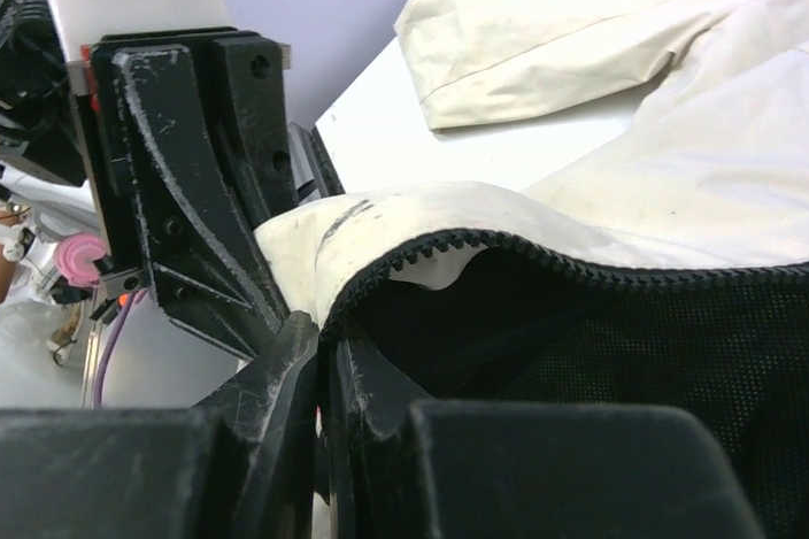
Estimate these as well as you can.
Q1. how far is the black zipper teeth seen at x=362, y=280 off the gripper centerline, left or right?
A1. right 1.0 centimeters

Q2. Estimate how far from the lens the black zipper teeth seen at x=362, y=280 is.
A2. 11.6 centimeters

